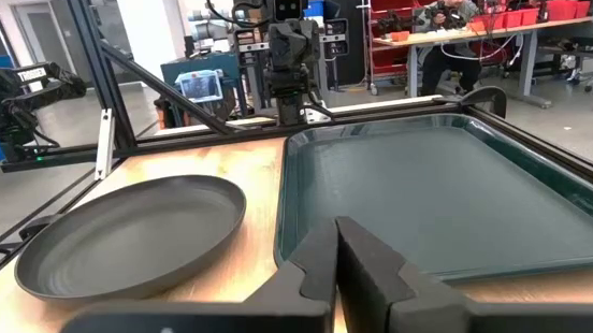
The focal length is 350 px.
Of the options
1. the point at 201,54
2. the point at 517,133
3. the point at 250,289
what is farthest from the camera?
the point at 201,54

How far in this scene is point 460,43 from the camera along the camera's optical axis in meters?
2.56

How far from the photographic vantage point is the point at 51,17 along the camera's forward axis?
3.69m

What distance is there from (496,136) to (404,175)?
0.17m

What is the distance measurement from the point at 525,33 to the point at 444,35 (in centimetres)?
65.1

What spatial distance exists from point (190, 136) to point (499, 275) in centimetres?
58.1

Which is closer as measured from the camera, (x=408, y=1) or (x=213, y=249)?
(x=213, y=249)

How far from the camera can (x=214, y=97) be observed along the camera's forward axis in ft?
6.99

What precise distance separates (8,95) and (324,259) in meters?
0.77

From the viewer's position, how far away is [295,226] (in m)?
0.40

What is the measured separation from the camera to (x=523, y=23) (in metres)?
2.36

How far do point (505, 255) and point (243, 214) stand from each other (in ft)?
0.85

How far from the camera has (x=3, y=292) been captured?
0.34 metres

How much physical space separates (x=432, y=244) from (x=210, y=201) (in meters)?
0.28

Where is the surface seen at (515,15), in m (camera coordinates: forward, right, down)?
(2.332, 1.484, -1.023)

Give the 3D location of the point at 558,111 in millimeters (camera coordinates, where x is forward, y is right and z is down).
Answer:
(2409, 1839, -388)

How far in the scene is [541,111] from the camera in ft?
8.03

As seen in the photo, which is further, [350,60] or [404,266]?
[350,60]

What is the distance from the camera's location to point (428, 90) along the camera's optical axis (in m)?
2.75

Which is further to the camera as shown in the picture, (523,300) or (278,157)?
(278,157)

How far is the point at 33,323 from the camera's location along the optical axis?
11.87 inches

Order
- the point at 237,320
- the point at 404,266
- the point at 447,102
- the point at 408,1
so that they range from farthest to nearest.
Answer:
the point at 408,1, the point at 447,102, the point at 404,266, the point at 237,320

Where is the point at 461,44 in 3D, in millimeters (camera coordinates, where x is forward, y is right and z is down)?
(2562, 1224, -905)
